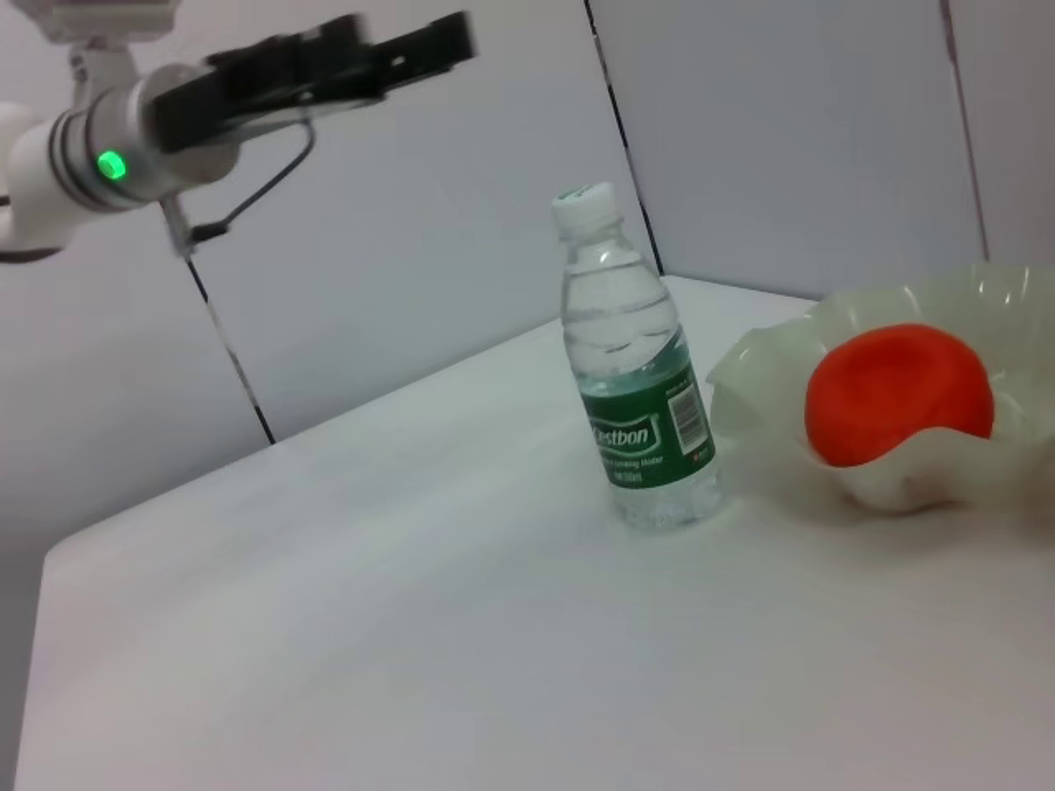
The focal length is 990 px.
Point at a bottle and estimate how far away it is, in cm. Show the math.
Position in the image: (623, 338)
Opposite edges: (577, 189), (682, 524)
Size in pixels = sqrt((682 - 577)^2 + (524 - 189)^2) = 351 px
Physical size: about 17.9 cm
Depth = focal length * physical size / size in pixels = 990 * 17.9 / 351 = 50.5 cm
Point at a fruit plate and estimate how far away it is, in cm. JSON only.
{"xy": [998, 308], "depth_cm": 56.4}
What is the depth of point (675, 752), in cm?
37.4
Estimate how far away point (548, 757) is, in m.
0.394
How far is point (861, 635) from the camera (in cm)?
40.1
